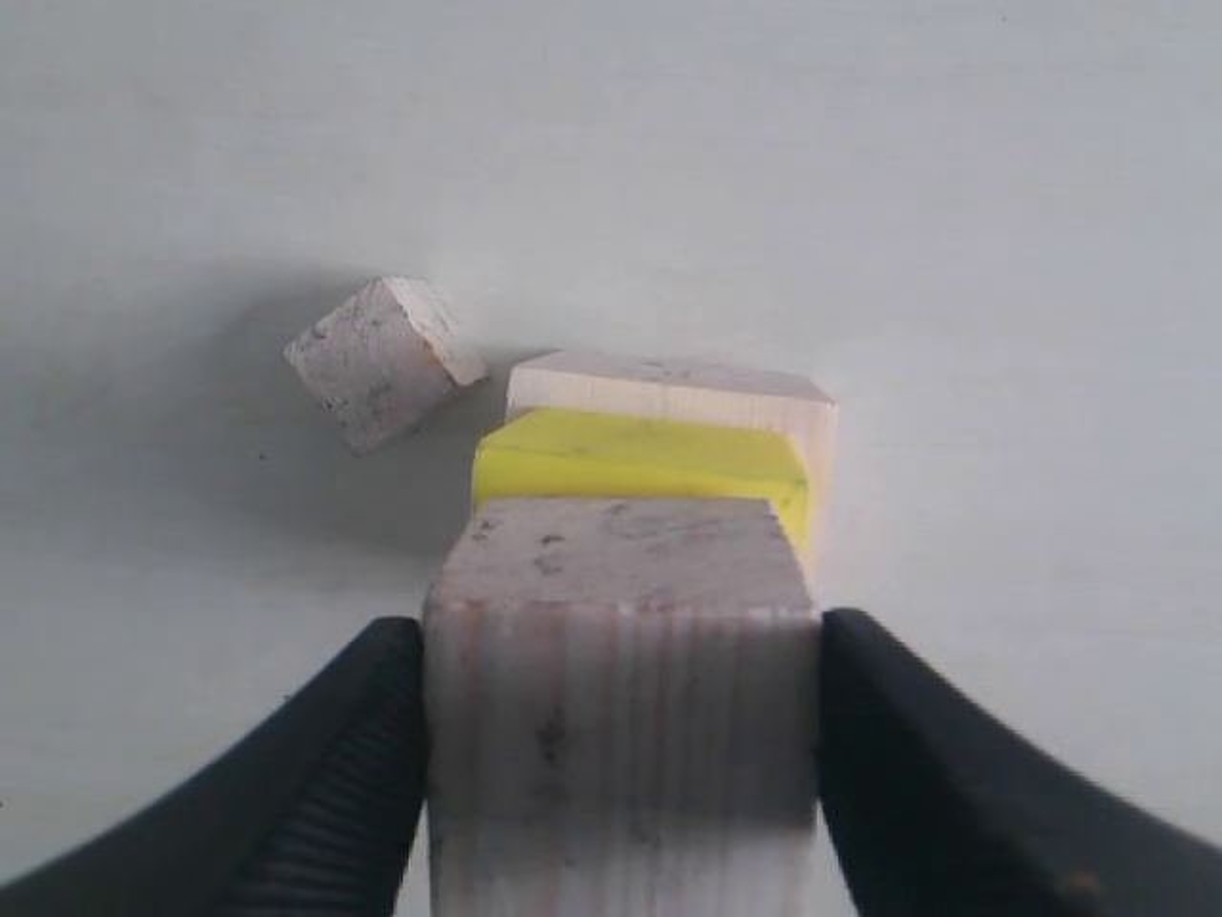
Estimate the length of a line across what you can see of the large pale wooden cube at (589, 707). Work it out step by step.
Real span ≈ 4.4 cm
Opposite edges: (426, 707), (814, 707)
Span in pixels = 814 - 426 = 388 px
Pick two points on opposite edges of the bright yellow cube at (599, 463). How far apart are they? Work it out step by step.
Real span ≈ 5.9 cm
Opposite edges: (481, 446), (809, 495)
Span in pixels = √((809 - 481)² + (495 - 446)²) = 332 px
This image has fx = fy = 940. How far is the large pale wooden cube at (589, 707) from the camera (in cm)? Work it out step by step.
Depth = focal length · real span / span in pixels = 940 · 4.4 / 388 = 10.7 cm
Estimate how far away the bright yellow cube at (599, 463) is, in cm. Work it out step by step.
Depth = focal length · real span / span in pixels = 940 · 5.9 / 332 = 16.7 cm
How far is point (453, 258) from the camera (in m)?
0.310
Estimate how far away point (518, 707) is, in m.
0.107
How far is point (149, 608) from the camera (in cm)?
34.6
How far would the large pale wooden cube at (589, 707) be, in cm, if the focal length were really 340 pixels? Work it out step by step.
Depth = focal length · real span / span in pixels = 340 · 4.4 / 388 = 3.9 cm
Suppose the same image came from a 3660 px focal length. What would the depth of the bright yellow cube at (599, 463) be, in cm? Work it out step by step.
Depth = focal length · real span / span in pixels = 3660 · 5.9 / 332 = 65.0 cm
